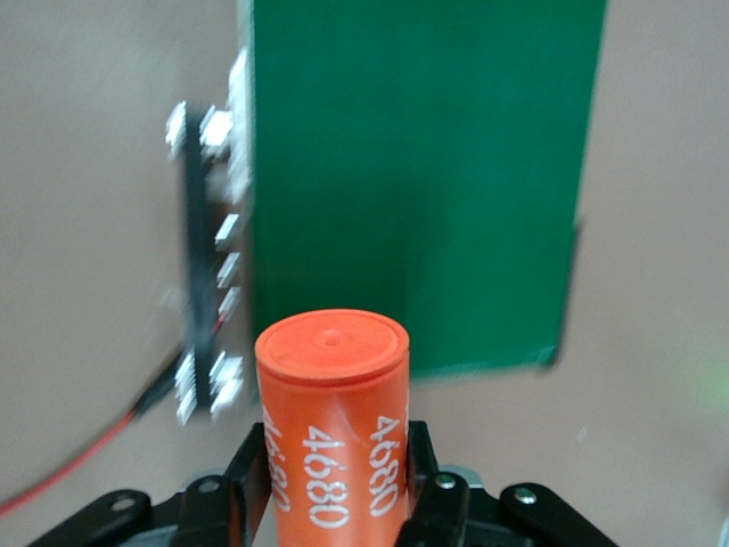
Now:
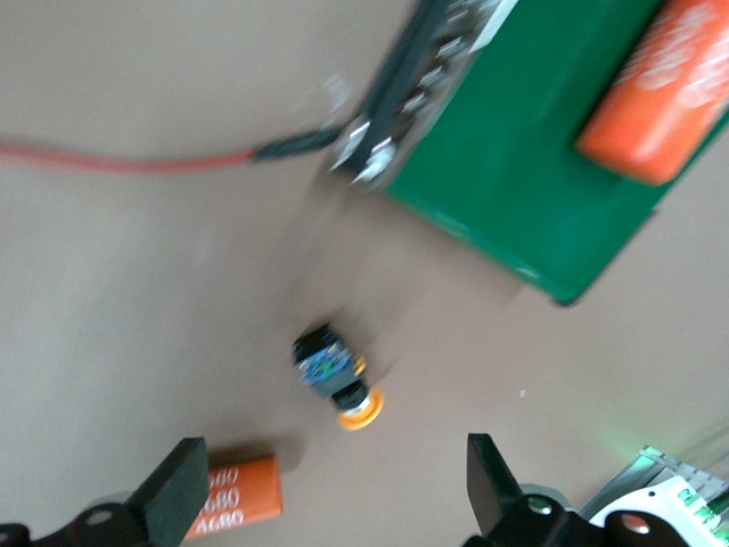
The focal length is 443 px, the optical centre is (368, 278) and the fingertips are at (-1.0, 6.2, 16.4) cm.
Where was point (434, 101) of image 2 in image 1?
[240, 286]
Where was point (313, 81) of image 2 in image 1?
[149, 308]
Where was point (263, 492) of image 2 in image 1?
out of view
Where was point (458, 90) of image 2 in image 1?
[255, 263]
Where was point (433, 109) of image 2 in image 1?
[243, 294]
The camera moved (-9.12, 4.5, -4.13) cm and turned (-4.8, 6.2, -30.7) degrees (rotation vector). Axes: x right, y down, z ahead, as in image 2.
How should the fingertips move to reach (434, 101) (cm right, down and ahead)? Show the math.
In image 1: (240, 286)
Lens distortion: small
Without the rotation = (240, 286) rotated by (4.8, -6.2, 30.7) degrees = (212, 168)
Shift in x = 212 - 434 = -222 px
Pixels from centre = 212 - 368 = -156 px
Depth = (focal length · move right - pixels from centre · move ahead) / shift = (443 · (-9.12) - (-156) · (-4.13)) / (-222) = (-4040.16 - 644.28) / (-222) = -4684.44 / (-222) = 21.1 cm
Right of the camera = (x - centre x) · depth / focal length = (434 - 368) · 21.1 / 443 = 3.1 cm
Down from the camera = (y - centre y) · depth / focal length = (101 - 278) · 21.1 / 443 = -8.4 cm
From the fingertips = (right, down, depth) - fingertips = (3.1, -8.4, 21.1) - (-1.0, 6.2, 16.4) = (4.1, -14.6, 4.7) cm
Is that point where the fingertips would close? no
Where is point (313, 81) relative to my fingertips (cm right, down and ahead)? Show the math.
In image 1: (149, 308)
Lens distortion: small
Without the rotation = (149, 308) rotated by (4.8, -6.2, 30.7) degrees = (112, 136)
Shift in x = 112 - 313 = -201 px
Pixels from centre = 112 - 368 = -256 px
Depth = (focal length · move right - pixels from centre · move ahead) / shift = (443 · (-9.12) - (-256) · (-4.13)) / (-201) = (-4040.16 - 1057.28) / (-201) = -5097.44 / (-201) = 25.4 cm
Right of the camera = (x - centre x) · depth / focal length = (313 - 368) · 25.4 / 443 = -3.2 cm
Down from the camera = (y - centre y) · depth / focal length = (81 - 278) · 25.4 / 443 = -11.3 cm
From the fingertips = (right, down, depth) - fingertips = (-3.2, -11.3, 25.4) - (-1.0, 6.2, 16.4) = (-2.2, -17.5, 9.0) cm
Is that point where the fingertips would close? no
